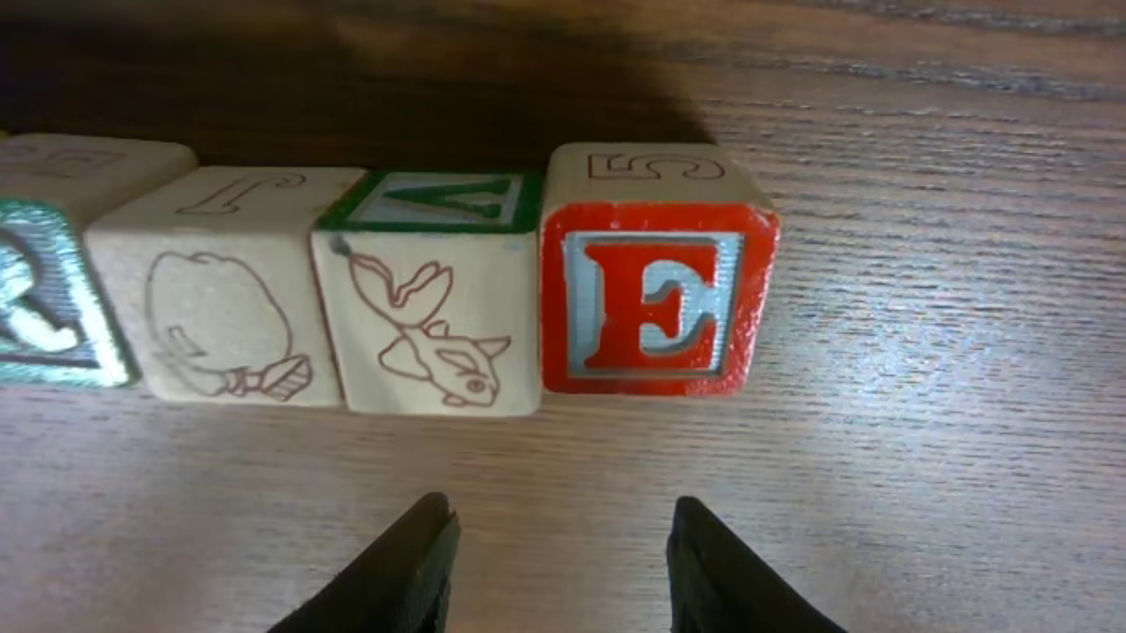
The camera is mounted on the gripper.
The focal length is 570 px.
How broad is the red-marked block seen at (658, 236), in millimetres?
30 mm.
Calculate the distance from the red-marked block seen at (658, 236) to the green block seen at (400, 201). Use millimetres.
38 mm.
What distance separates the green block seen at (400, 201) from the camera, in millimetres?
83 mm.
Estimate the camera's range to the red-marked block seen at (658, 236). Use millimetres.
73 mm.
